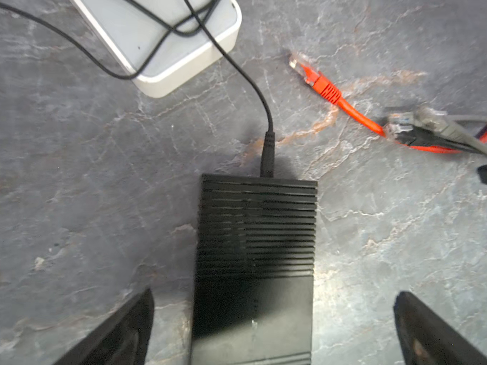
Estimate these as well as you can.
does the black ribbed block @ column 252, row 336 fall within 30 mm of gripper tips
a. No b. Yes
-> a.
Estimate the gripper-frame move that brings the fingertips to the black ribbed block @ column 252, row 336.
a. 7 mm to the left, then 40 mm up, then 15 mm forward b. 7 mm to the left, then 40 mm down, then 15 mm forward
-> b.
